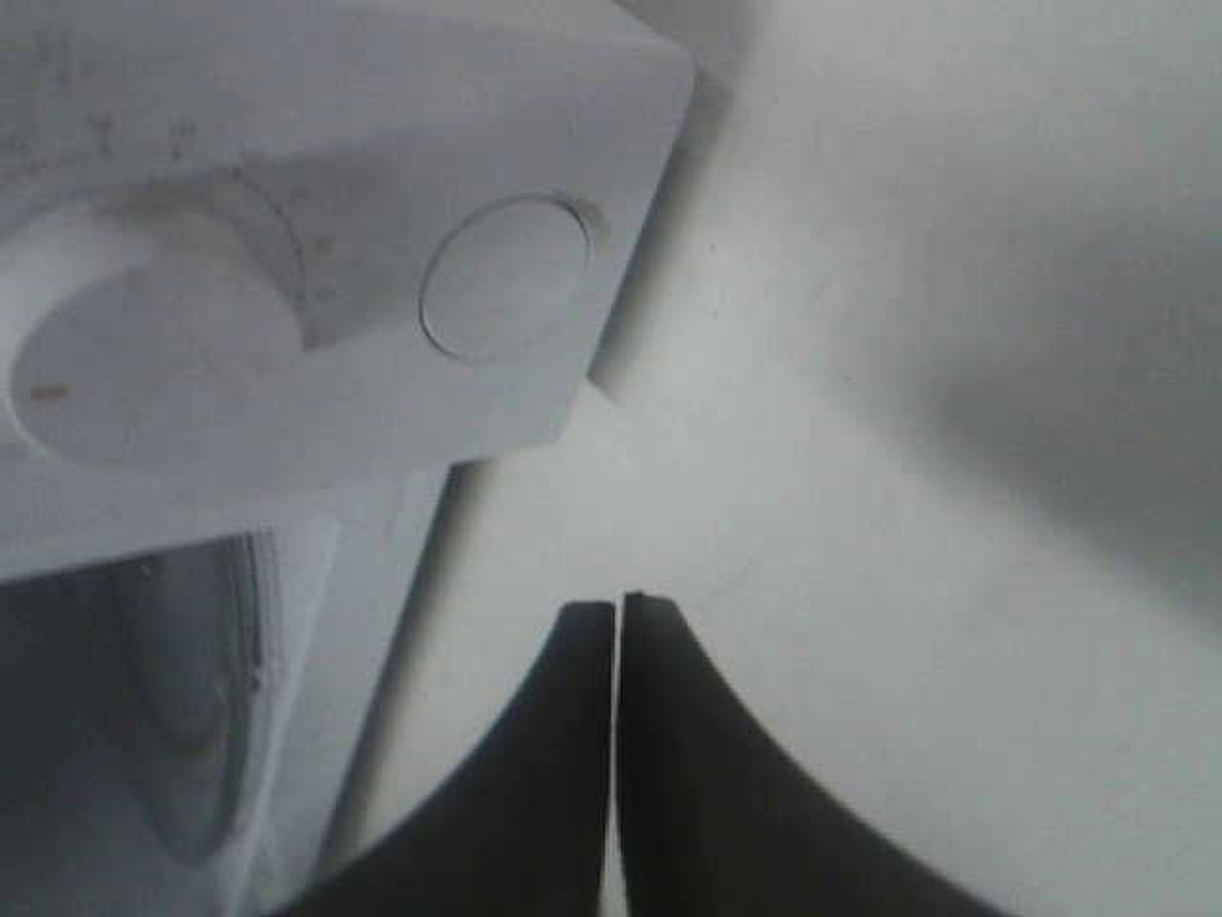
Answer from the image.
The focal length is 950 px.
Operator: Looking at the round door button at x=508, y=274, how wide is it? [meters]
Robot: about 0.035 meters
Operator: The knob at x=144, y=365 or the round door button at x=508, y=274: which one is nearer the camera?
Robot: the knob
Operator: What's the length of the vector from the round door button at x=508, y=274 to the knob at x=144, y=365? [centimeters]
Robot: about 6.7 centimeters
